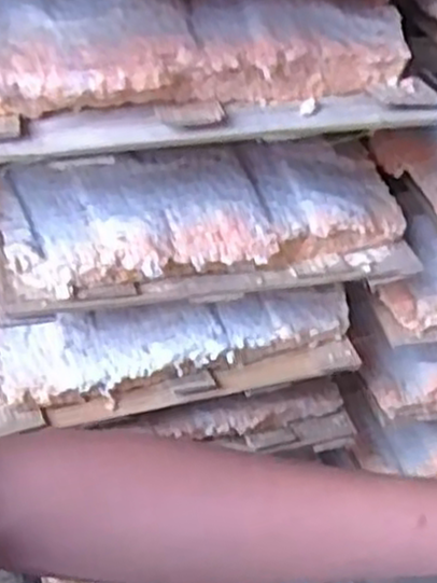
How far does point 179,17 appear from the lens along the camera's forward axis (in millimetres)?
365

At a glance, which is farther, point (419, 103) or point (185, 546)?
point (419, 103)

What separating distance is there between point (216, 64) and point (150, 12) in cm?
4.1

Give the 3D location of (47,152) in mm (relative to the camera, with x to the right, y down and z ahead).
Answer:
(-72, -58, 353)

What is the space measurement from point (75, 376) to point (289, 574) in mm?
175

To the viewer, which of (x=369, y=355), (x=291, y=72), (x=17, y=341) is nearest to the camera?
(x=291, y=72)

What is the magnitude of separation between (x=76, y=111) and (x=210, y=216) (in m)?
0.089

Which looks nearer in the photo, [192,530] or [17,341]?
[192,530]

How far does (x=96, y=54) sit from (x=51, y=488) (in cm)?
17.8

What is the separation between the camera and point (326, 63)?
36.7 cm

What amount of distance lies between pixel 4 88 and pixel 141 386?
19.2 centimetres

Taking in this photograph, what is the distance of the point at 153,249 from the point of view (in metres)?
0.400

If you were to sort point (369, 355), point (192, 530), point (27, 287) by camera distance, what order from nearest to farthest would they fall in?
1. point (192, 530)
2. point (27, 287)
3. point (369, 355)

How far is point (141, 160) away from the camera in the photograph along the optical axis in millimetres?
447

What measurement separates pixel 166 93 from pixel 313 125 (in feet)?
0.216

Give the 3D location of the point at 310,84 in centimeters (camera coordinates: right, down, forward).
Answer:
(4.1, -9.1, 37.4)

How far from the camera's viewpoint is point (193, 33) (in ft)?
1.182

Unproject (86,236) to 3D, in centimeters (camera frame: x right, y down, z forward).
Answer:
(-6.5, -2.7, 40.9)

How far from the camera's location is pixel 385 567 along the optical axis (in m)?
0.321

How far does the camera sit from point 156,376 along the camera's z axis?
1.538 ft

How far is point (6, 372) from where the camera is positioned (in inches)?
17.51

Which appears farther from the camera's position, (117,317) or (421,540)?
(117,317)

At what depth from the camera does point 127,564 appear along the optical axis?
0.318 metres
